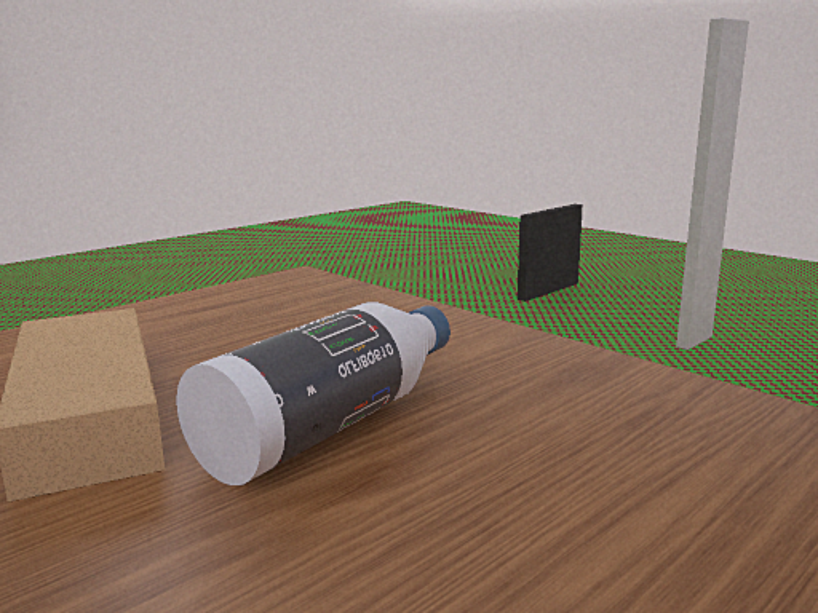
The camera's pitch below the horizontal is 17 deg.
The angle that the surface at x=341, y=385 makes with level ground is 75 deg.
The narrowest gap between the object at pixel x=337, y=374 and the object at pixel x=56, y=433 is 9 millimeters.
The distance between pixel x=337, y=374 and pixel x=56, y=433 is 132 millimeters.
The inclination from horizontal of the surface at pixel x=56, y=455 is 90 deg.
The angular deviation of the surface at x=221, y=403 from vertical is 0 deg.
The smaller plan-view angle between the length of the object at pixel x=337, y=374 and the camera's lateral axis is 53 deg.
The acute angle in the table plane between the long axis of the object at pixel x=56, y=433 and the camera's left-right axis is 67 deg.
